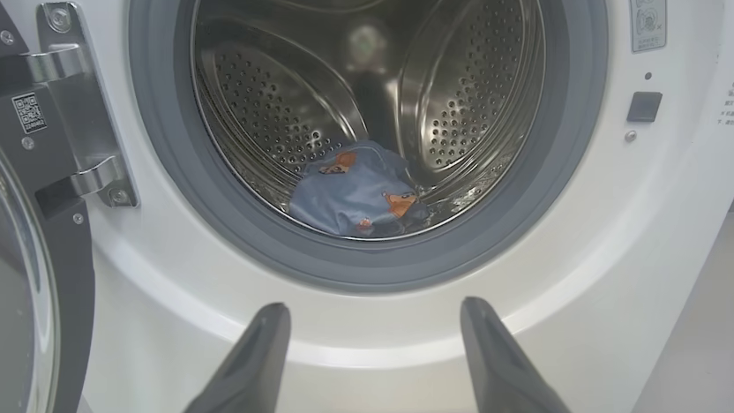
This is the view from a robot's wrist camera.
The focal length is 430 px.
Measured from the camera, the surface at 139,174 is 0.34 m away.
Relative to the camera, the surface at 245,242 sits at a depth of 0.37 m.
In the real scene, the surface at 552,152 and the surface at 49,315 are separated by 0.33 m, point to point.
In this image, the depth of the surface at 570,102 is roughly 0.32 m.
